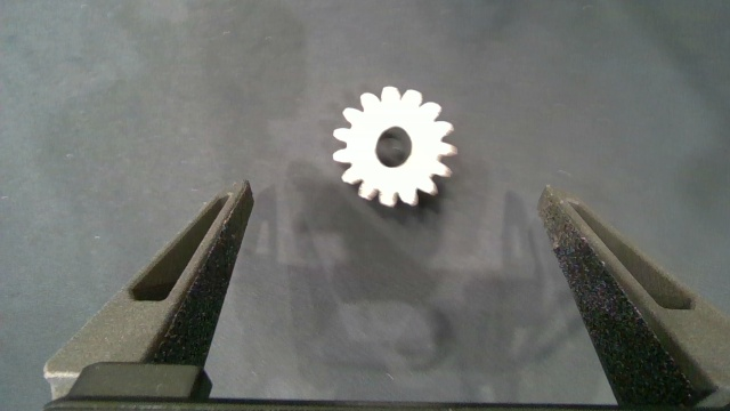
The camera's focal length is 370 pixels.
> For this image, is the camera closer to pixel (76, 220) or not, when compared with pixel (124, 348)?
no
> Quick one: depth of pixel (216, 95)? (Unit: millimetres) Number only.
154
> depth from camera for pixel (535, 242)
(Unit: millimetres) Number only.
164
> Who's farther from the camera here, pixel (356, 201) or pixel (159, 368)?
pixel (356, 201)
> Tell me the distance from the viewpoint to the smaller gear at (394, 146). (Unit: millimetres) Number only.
148
